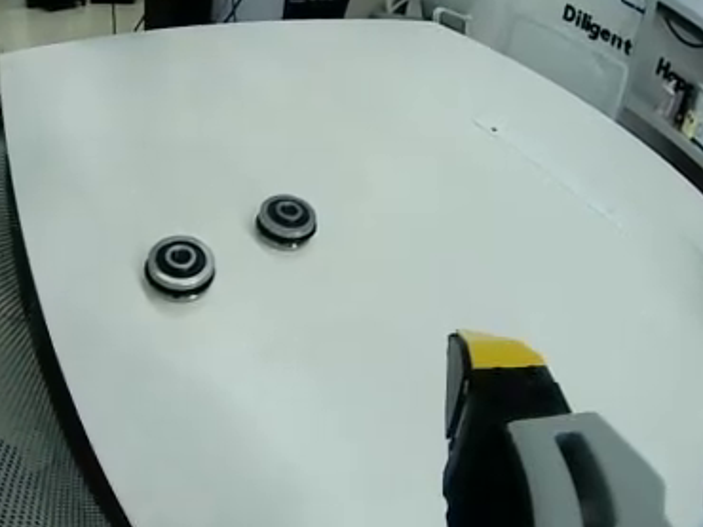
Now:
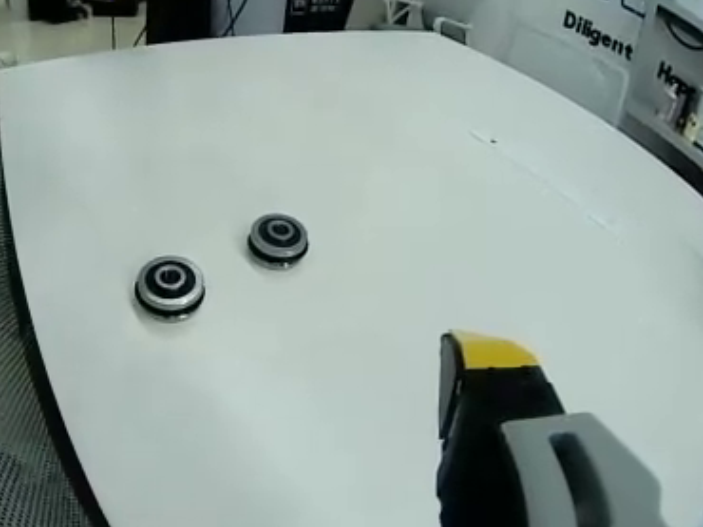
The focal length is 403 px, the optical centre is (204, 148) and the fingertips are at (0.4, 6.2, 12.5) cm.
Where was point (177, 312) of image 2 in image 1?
[187, 293]
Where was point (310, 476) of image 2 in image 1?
[320, 461]
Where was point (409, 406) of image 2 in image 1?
[415, 397]
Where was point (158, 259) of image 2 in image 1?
[168, 239]
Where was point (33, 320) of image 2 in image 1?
[40, 301]
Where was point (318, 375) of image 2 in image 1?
[327, 357]
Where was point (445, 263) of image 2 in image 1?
[448, 251]
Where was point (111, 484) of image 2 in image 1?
[119, 467]
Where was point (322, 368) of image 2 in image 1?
[331, 350]
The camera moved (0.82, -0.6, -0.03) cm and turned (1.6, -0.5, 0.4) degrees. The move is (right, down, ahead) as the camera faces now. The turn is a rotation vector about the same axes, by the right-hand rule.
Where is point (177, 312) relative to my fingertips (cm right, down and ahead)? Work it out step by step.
Match in image 1: (187, 293)
Lens distortion: small
With the camera's turn undone = (187, 293) rotated by (-1.6, 0.5, -0.4) degrees = (191, 306)
Shift in x = 191 − 177 = 14 px
Pixels from centre = 191 − 204 = -13 px
Depth = (focal length × move right − pixels from centre × move ahead) ÷ shift = (403 × 0.82 − (-13) × (-0.03)) ÷ 14 = (330.46 − 0.39) ÷ 14 = 330.07 ÷ 14 = 23.6 cm
Right of the camera ≈ -1.7 cm
Down from the camera ≈ 10.2 cm
From the fingertips = (right, down, depth) − fingertips = (-1.7, 10.2, 23.6) − (0.4, 6.2, 12.5) = (-2.1, 4.0, 11.1) cm
Between the fingers? no
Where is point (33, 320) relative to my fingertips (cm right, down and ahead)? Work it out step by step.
Match in image 1: (40, 301)
Lens distortion: too large to triangulate
Estimated depth ≈ 22.1 cm
Right of the camera ≈ -10.8 cm
Down from the camera ≈ 10.8 cm
From the fingertips = (right, down, depth) − fingertips = (-10.8, 10.8, 22.1) − (0.4, 6.2, 12.5) = (-11.2, 4.6, 9.6) cm
Between the fingers? no
